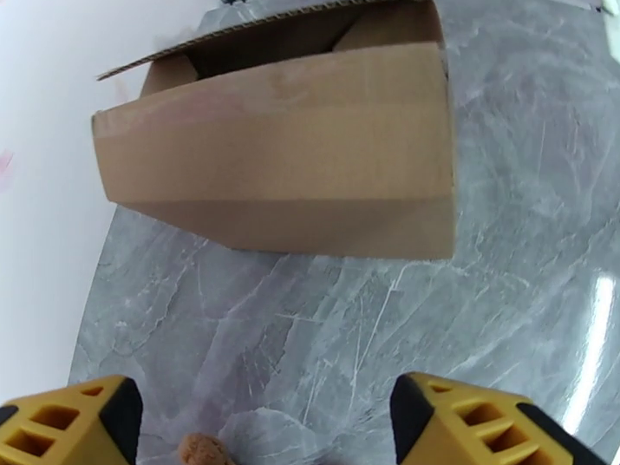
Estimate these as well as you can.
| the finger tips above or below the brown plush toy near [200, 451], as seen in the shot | above |
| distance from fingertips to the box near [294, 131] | 4.5 in |
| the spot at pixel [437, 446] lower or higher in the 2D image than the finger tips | lower |
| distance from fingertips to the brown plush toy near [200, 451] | 10.0 in |
